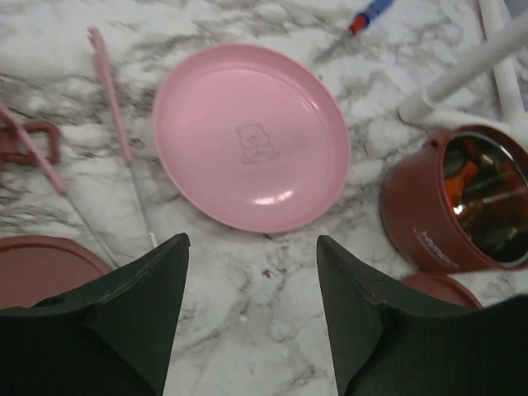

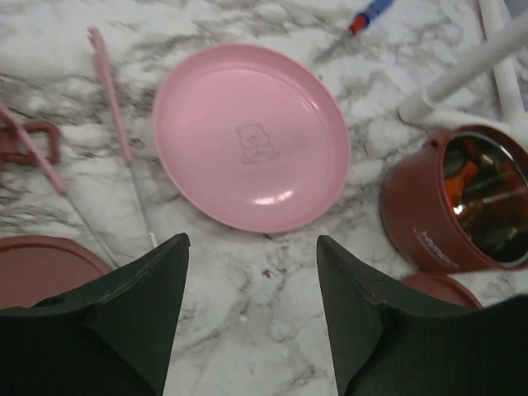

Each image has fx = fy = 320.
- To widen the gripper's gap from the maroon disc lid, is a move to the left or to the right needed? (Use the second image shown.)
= left
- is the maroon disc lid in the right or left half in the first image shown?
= right
